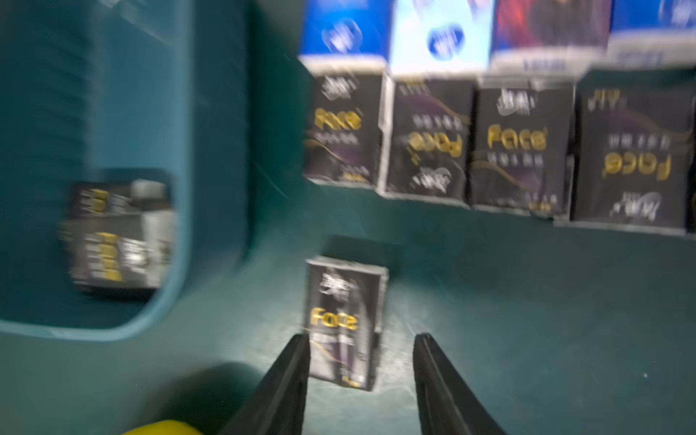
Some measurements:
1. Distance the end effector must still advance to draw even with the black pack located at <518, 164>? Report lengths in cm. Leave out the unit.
6.0
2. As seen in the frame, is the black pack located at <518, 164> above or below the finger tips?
above
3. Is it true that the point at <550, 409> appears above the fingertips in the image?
no
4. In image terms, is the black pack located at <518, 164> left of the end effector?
no
